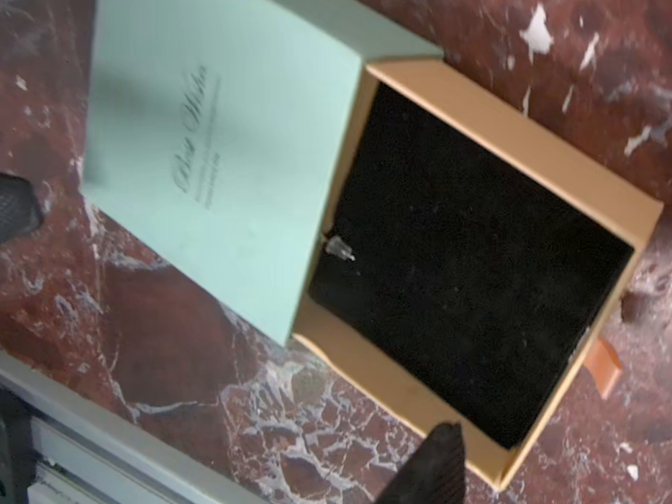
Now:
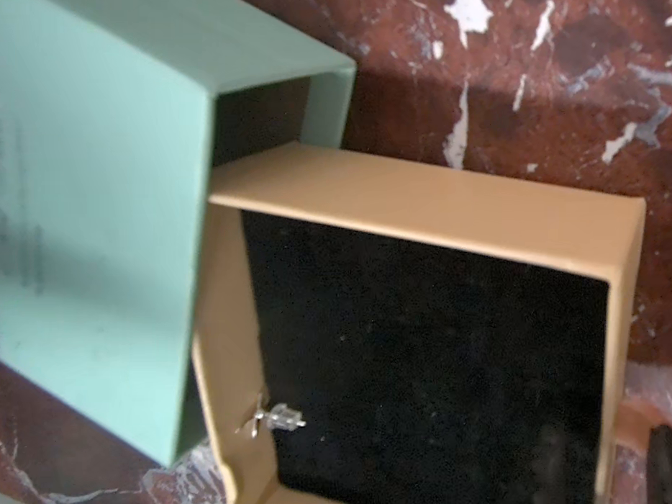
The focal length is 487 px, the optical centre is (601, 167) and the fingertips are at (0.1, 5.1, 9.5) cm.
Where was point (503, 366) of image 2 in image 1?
[522, 275]
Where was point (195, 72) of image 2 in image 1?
[352, 44]
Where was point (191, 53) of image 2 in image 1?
[347, 34]
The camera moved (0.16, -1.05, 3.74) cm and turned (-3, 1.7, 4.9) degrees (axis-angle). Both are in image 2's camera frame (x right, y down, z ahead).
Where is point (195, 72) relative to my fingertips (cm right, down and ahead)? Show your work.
Match in image 1: (352, 44)
Lens distortion: small
With the camera's turn undone = (352, 44) rotated by (3, -1.7, -4.9) degrees = (319, 37)
Shift in x = 319 − 195 = 124 px
Pixels from centre = 319 − 601 = -282 px
Depth = (focal length × move right − pixels from centre × move ahead) ÷ shift = (487 × 0.16 − (-282) × 3.74) ÷ 124 = (77.92 − (-1054.68)) ÷ 124 = 1132.6 ÷ 124 = 9.1 cm
Right of the camera = (x − centre x) × depth ÷ focal length = (195 − 601) × 9.1 ÷ 487 = -7.6 cm
Down from the camera = (y − centre y) × depth ÷ focal length = (72 − 167) × 9.1 ÷ 487 = -1.8 cm
From the fingertips = (right, down, depth) − fingertips = (-7.6, -1.8, 9.1) − (0.1, 5.1, 9.5) = (-7.7, -6.9, -0.4) cm
Is that point where the fingertips would close? no
